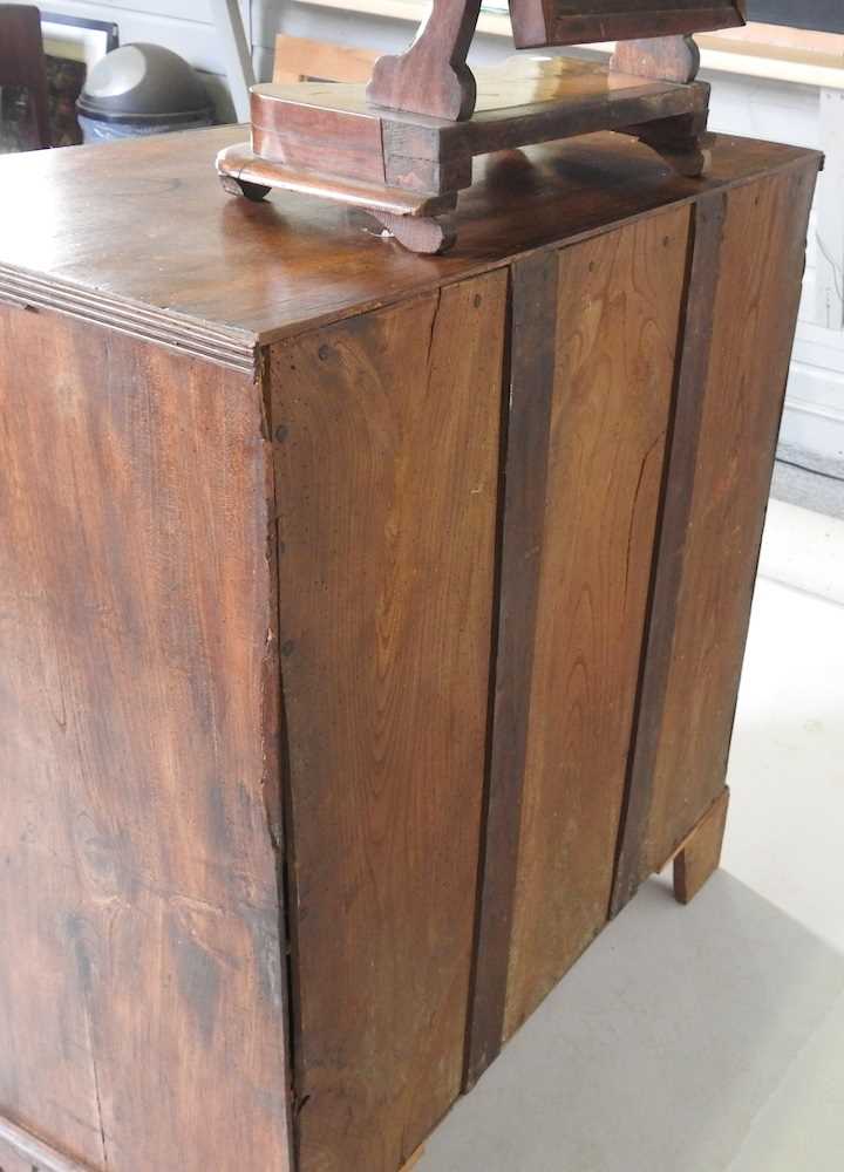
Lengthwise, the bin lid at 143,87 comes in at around 0.9 feet.
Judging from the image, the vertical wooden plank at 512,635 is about 2.8 feet long.
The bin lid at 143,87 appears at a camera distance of 14.3 feet.
